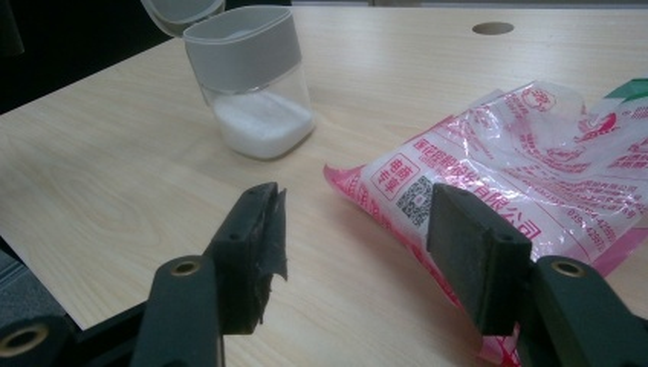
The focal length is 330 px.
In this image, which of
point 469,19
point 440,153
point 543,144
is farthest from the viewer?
point 469,19

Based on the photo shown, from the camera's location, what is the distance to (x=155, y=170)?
0.308 m

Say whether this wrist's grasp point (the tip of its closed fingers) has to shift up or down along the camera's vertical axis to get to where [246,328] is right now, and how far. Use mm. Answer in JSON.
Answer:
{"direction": "down", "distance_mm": 26}

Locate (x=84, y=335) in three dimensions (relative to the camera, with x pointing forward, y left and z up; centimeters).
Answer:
(6.0, 4.4, -2.8)

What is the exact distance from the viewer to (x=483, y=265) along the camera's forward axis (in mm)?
72

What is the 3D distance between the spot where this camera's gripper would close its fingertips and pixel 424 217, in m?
0.065

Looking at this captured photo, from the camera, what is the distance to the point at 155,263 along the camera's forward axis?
0.223m

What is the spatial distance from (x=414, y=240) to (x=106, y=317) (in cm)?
18.6

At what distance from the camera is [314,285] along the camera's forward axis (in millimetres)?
191

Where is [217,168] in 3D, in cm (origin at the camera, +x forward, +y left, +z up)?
(29.3, 9.3, 1.3)

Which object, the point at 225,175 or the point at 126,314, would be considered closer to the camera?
the point at 126,314

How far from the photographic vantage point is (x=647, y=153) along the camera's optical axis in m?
0.152

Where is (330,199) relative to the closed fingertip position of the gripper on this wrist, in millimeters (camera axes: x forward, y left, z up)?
(129, 3, -5)

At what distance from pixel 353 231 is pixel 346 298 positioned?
0.047 meters

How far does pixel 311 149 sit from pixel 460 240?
0.219 metres

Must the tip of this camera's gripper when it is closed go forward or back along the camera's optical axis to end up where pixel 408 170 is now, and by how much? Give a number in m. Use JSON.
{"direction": "forward", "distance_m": 0.071}

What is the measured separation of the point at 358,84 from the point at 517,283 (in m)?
0.326

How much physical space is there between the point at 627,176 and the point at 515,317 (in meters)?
0.123

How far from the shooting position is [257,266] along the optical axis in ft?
0.251

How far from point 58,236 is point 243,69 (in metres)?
0.199

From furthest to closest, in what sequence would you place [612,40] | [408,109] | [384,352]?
1. [612,40]
2. [408,109]
3. [384,352]

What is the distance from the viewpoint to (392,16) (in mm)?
528

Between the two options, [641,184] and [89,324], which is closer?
[641,184]

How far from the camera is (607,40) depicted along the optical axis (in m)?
0.353

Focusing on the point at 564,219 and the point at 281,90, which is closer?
the point at 564,219

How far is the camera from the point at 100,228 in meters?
0.259

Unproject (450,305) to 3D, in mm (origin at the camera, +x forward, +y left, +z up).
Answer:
(169, -65, -62)
